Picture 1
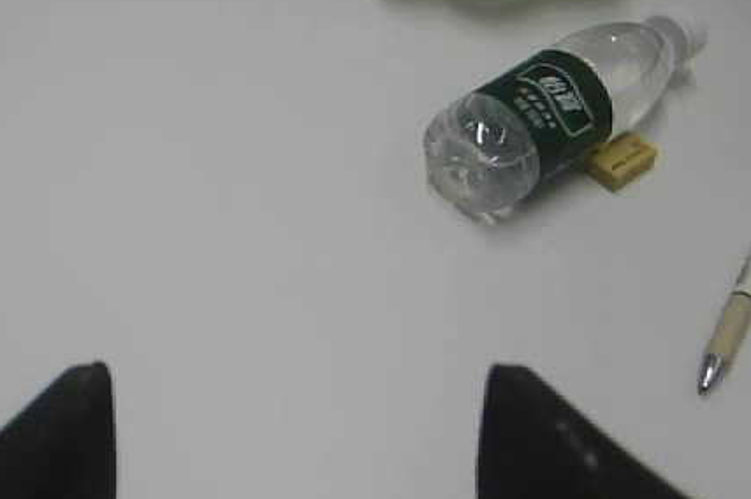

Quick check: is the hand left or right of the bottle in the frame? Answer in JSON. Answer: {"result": "left"}
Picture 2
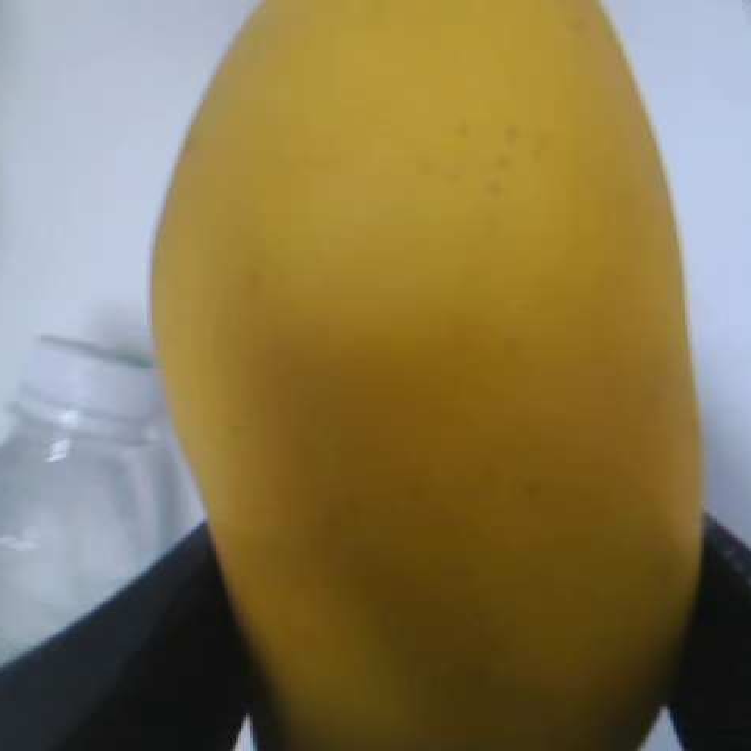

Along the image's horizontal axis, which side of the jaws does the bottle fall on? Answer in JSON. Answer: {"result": "left"}
